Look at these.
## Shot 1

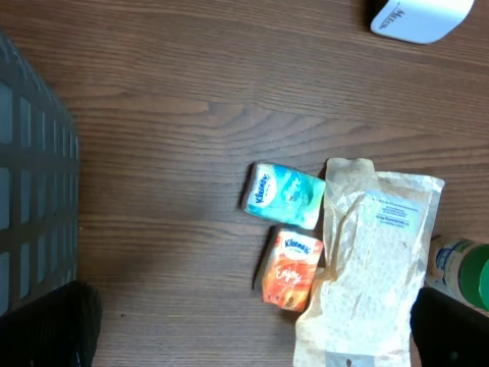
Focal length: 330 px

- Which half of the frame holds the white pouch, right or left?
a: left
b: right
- b: right
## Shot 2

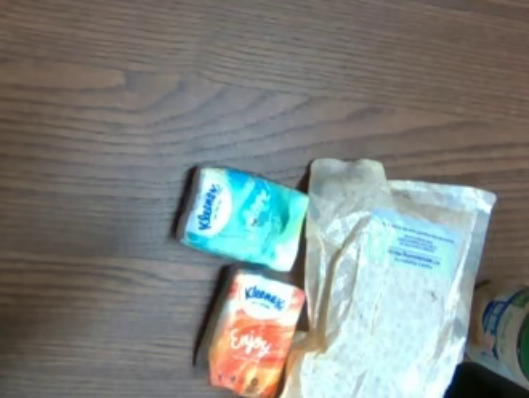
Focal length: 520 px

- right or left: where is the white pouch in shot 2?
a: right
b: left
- a: right
